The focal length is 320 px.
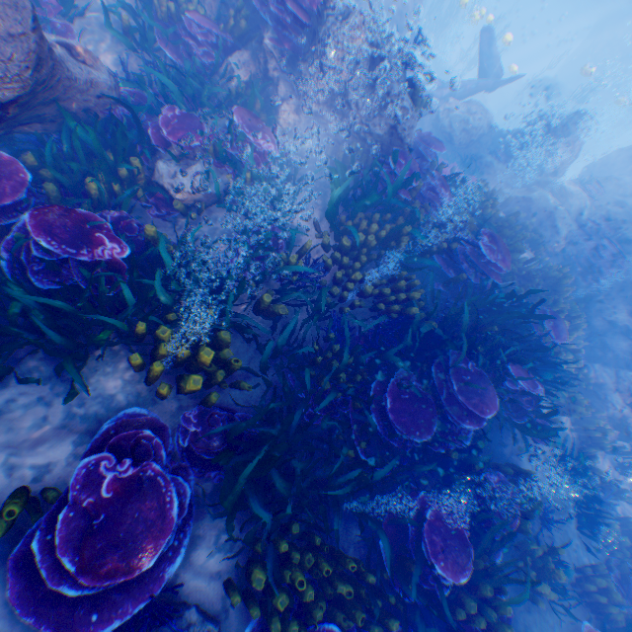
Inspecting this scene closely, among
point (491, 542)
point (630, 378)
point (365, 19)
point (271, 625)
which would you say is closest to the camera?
point (271, 625)

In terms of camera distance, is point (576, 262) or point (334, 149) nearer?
point (334, 149)

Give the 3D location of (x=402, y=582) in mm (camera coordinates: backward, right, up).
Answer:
(-4223, 1155, -3556)

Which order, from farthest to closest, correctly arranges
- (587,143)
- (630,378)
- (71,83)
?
(587,143) → (630,378) → (71,83)

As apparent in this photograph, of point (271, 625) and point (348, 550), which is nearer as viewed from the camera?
point (271, 625)

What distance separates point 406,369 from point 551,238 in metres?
10.2

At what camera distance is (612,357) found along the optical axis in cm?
1048

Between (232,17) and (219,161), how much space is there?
3243 mm

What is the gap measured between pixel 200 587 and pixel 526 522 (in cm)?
548

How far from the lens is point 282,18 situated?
5.89 m

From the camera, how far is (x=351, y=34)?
5.32 metres

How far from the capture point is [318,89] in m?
5.80

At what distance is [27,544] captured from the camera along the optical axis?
9.14 feet

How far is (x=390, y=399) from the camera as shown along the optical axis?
481 centimetres

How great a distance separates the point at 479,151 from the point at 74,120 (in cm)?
1694

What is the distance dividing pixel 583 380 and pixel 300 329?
947cm

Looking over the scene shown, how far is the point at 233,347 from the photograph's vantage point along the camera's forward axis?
481 cm

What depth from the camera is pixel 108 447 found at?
3.16m

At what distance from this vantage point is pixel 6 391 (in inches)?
129

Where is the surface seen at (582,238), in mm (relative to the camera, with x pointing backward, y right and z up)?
(-12859, 10830, 3155)

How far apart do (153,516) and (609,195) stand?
68.2 ft

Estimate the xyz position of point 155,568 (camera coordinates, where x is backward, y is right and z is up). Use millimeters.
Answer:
(-3260, -1655, -2603)

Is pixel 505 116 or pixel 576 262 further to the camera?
pixel 505 116
